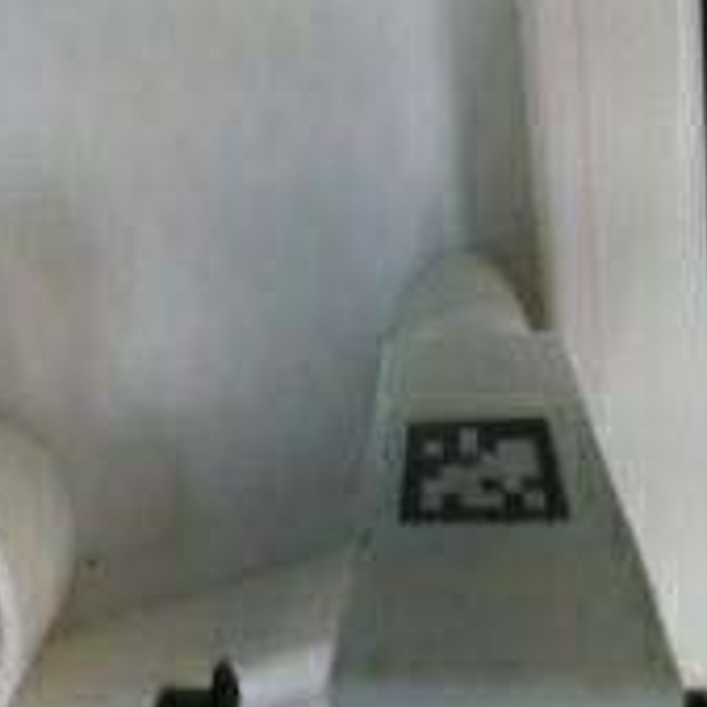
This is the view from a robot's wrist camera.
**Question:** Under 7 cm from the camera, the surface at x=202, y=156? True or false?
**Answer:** False

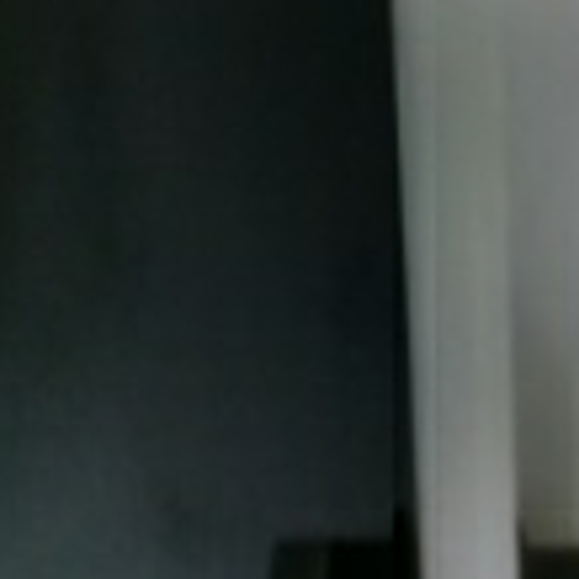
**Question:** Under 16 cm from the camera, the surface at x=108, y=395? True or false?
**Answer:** True

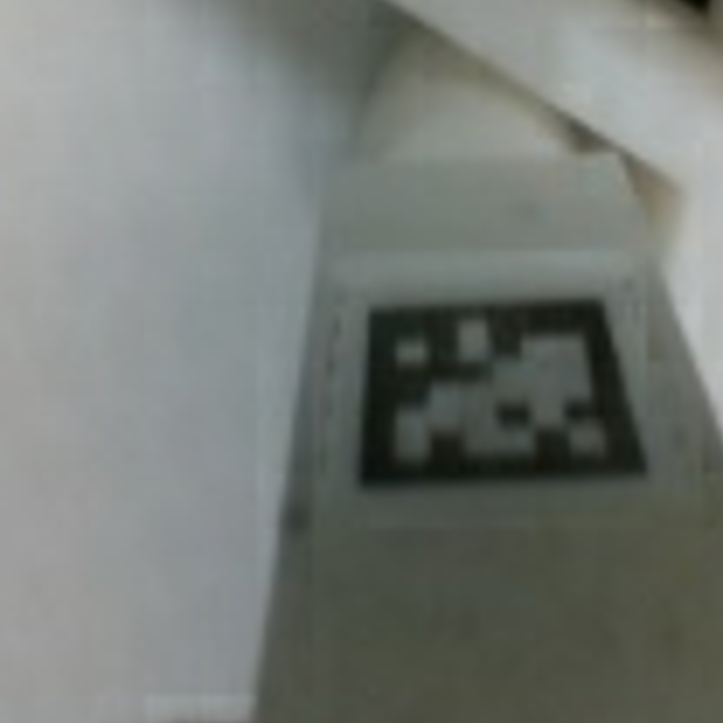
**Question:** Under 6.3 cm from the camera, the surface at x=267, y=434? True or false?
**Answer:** False

